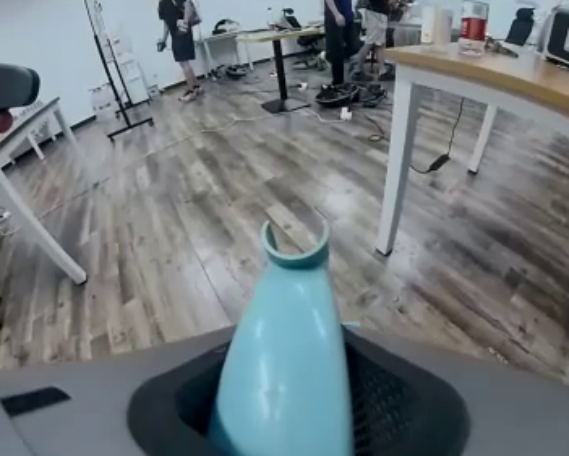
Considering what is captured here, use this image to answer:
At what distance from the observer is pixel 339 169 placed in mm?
1458

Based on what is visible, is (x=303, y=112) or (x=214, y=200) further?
(x=303, y=112)

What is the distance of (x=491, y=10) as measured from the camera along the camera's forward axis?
5.776ft

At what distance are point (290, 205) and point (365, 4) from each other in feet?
9.05

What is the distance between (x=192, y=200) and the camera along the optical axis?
1.47 meters

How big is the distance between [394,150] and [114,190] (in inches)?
77.64

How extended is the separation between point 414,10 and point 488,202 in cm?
331.5

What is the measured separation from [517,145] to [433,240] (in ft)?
4.69

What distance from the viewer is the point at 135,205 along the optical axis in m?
1.54

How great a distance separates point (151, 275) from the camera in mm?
1116

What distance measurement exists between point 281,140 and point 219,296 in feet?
4.29

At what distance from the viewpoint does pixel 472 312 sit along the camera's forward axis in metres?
0.74

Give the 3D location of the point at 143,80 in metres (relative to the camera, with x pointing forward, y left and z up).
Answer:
(3.467, 2.440, 2.420)

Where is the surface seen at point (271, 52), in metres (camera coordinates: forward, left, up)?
(4.358, 0.331, 3.592)

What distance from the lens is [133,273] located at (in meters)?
1.13

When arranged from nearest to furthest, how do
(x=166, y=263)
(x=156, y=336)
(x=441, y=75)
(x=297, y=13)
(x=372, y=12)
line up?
(x=441, y=75), (x=156, y=336), (x=166, y=263), (x=372, y=12), (x=297, y=13)

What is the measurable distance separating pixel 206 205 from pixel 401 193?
1.07 metres

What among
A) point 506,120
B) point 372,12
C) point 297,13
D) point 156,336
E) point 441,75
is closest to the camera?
point 441,75

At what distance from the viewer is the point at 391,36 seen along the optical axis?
9.012 feet

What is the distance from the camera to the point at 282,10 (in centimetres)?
380.7

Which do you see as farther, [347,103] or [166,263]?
[347,103]

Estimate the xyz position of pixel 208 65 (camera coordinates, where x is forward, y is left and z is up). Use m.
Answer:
(3.934, 1.472, 2.960)
